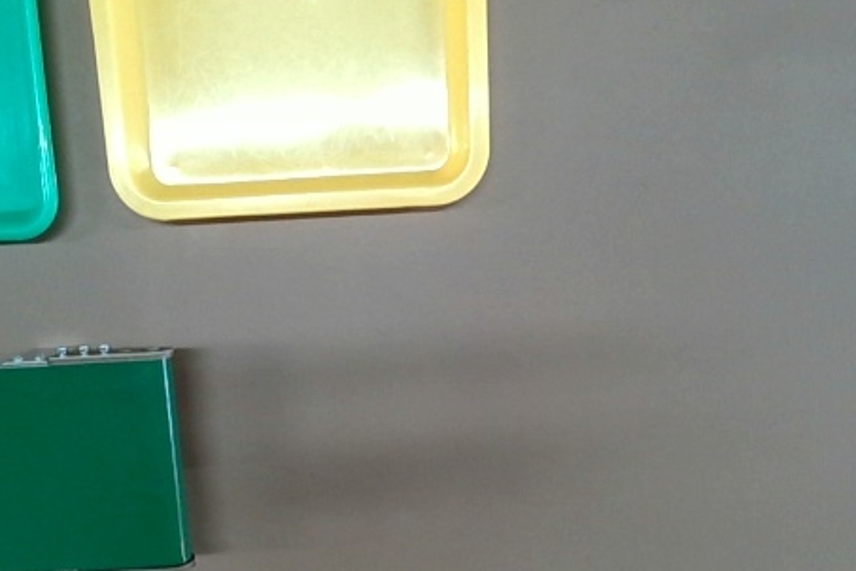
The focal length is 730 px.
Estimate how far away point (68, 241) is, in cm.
54.2
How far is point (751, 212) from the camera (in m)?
0.538
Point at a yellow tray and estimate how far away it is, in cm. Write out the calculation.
Position in the image: (293, 59)
Edges: (99, 67), (486, 67)
Size in the image = 486 − 99 = 387 px
Actual size ≈ 26.4 cm
Distance from the camera = focal length × actual size ÷ size in the image = 730 × 26.4 ÷ 387 = 49.8 cm
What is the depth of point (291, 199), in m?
0.515
